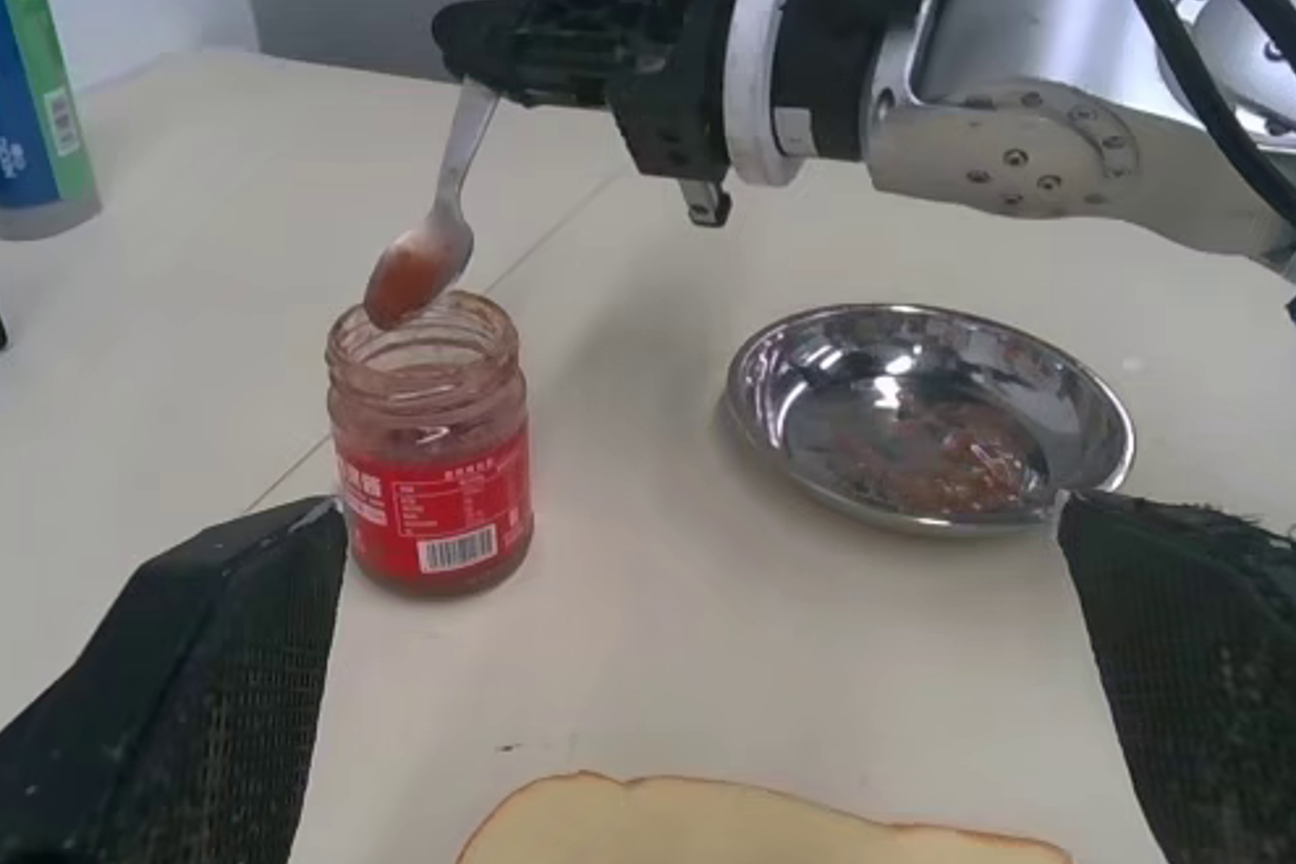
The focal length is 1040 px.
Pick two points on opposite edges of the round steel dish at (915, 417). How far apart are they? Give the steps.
True size ≈ 13.4 cm
Endpoints: (729, 384), (1131, 457)
Size in pixels = √((1131 − 729)² + (457 − 384)²) = 409 px
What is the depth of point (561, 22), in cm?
29.3
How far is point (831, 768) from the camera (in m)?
0.261
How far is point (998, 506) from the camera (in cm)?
33.8
